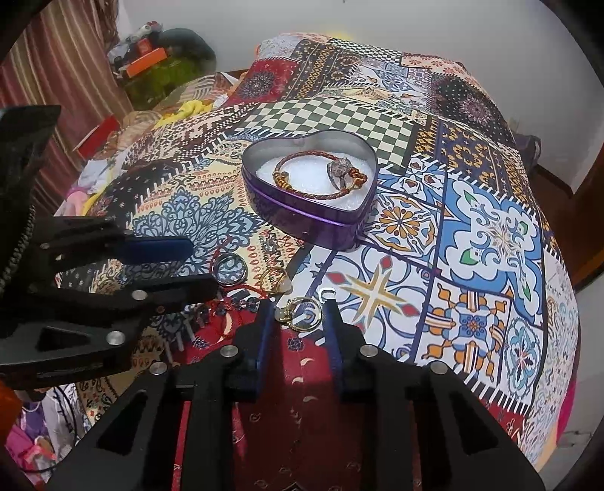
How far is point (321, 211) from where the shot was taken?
0.424 feet

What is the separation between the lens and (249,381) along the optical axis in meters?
0.068

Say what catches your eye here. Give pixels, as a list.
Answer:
- gold ring (304,309)

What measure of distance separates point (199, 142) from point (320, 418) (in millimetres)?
307

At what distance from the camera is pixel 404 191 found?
0.588 feet

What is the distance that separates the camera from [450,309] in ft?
0.368

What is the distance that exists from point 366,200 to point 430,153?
15.1cm

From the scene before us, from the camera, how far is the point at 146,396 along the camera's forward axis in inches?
2.05

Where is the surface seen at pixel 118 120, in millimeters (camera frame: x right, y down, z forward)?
(-1329, -979, 1180)

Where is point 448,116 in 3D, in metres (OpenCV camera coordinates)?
(0.354, -0.307, 0.384)

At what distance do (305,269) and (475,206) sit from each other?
0.172m

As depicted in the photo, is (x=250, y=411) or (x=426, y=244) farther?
(x=426, y=244)

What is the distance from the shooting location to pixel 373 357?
74mm

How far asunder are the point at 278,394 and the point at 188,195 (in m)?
0.182

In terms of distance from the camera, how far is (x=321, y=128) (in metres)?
0.234

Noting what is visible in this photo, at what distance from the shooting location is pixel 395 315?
11.6 cm

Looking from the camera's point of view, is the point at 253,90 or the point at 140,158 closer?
the point at 140,158

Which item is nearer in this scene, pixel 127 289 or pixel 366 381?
pixel 366 381
